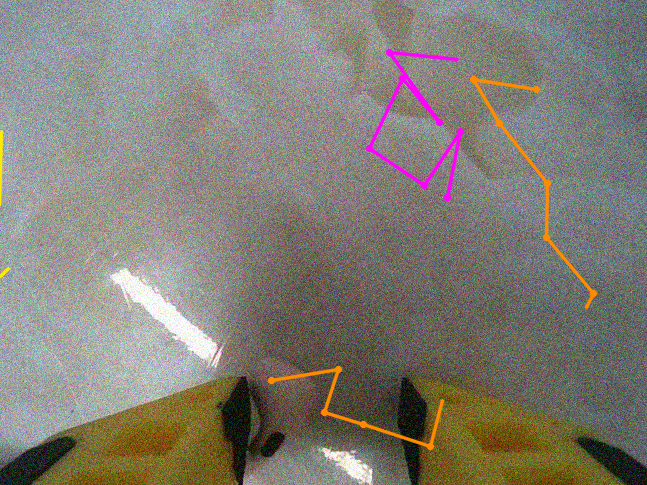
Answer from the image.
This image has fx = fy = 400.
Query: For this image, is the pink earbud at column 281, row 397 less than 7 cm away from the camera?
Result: no
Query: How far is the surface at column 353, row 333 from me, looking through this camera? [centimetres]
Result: 9.4 cm
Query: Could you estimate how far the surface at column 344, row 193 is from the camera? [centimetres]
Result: 9.1 cm
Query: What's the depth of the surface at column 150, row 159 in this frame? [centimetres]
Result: 9.6 cm
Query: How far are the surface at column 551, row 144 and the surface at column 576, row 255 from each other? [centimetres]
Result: 2.4 cm
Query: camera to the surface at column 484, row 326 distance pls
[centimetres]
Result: 9.0 cm
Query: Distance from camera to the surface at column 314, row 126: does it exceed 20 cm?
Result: no
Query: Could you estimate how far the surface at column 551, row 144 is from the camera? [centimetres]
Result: 8.4 cm
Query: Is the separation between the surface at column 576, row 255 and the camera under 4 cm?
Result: no
